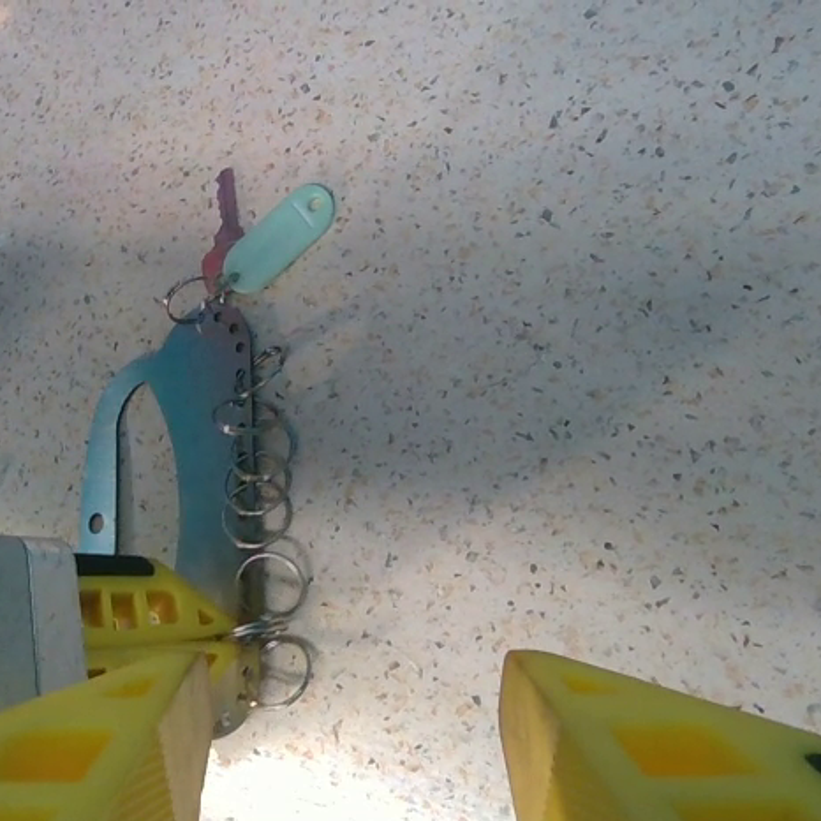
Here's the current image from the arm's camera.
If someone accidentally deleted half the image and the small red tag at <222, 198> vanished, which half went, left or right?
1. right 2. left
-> 2.
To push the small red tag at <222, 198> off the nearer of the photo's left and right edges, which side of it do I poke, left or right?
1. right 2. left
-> 1.
